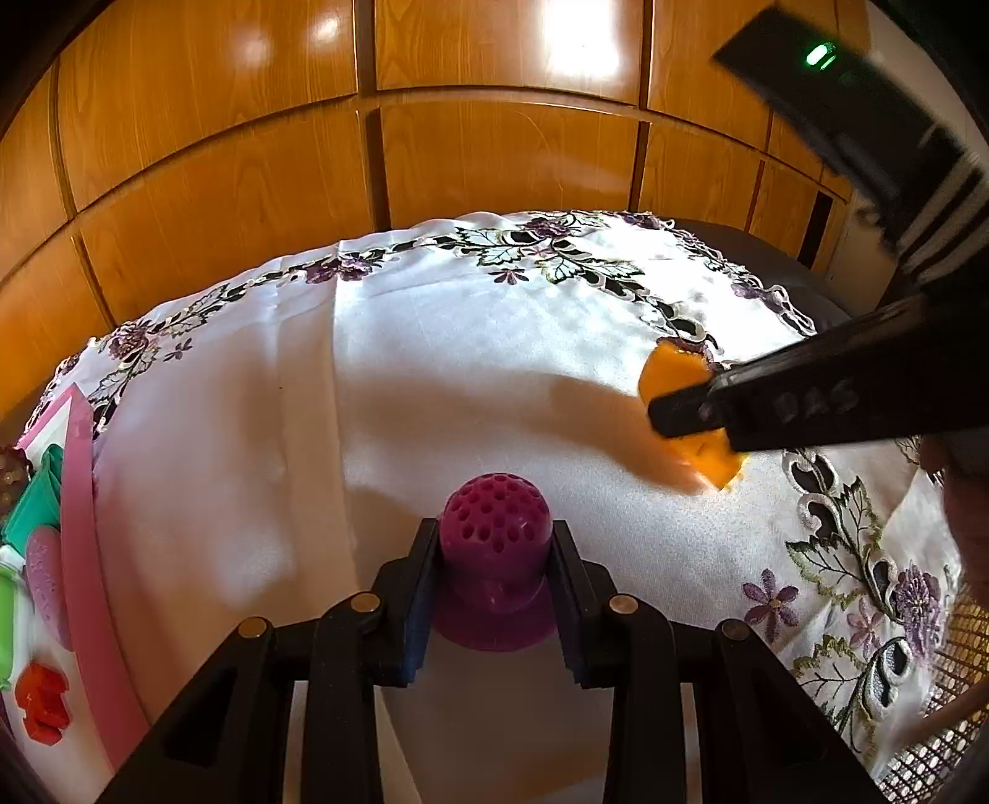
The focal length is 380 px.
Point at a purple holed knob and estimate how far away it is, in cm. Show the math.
Location: (496, 526)
Edges: (442, 562), (546, 562)
Span in pixels = 546 - 442 = 104 px
Actual span: about 2.7 cm
Depth = focal length * actual span / span in pixels = 380 * 2.7 / 104 = 9.9 cm
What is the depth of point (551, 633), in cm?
10.1
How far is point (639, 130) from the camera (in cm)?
39.6
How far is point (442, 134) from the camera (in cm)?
33.3
